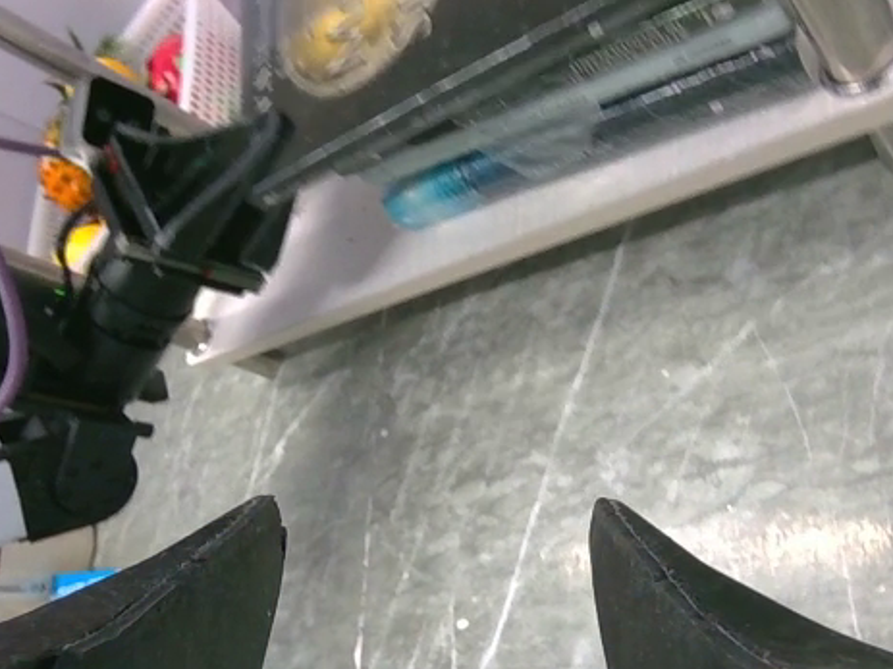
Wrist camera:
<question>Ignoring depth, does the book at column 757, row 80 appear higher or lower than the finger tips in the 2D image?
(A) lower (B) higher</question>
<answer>B</answer>
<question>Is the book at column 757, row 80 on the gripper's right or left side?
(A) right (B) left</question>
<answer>A</answer>
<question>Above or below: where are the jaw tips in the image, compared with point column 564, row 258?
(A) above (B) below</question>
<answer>B</answer>
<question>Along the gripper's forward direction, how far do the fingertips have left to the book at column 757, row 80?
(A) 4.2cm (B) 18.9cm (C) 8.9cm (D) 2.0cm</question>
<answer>B</answer>
